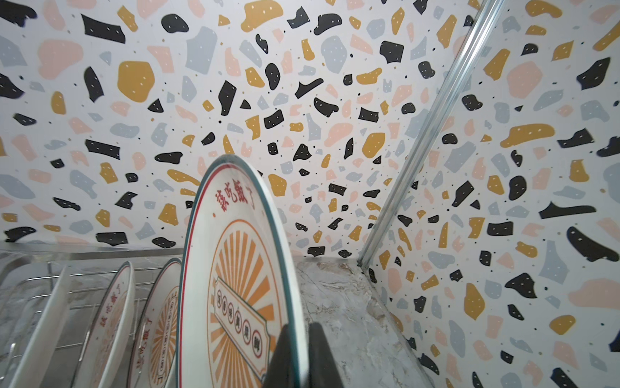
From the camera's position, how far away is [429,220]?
614mm

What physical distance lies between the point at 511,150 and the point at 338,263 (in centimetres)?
46.7

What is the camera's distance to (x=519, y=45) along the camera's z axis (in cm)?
48.8

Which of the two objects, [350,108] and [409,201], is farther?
[409,201]

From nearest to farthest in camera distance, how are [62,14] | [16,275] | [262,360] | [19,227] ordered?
[262,360], [62,14], [16,275], [19,227]

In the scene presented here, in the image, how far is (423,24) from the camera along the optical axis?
1.680 feet

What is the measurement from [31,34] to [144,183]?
25.4 cm

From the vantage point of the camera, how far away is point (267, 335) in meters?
0.118

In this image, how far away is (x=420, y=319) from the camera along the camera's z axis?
59.1 centimetres

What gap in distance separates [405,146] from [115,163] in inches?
25.84

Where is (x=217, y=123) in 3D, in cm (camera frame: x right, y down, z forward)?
(-18.6, -13.2, 47.9)

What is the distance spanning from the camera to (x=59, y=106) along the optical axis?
1.277ft

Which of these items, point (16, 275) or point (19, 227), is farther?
point (19, 227)

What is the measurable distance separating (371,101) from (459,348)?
1.735 feet

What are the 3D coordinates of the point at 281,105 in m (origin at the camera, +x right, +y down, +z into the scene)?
(-0.059, -0.171, 0.501)

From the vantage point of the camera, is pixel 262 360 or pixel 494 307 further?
pixel 494 307

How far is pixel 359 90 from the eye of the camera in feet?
1.756

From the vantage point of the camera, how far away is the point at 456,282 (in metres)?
0.535

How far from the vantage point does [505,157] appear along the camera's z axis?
19.35 inches

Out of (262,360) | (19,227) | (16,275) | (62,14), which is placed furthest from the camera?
(19,227)

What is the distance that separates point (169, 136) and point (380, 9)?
0.469 metres

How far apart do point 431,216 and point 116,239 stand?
742 millimetres

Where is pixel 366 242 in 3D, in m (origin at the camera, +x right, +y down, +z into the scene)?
(0.178, 0.142, 0.763)
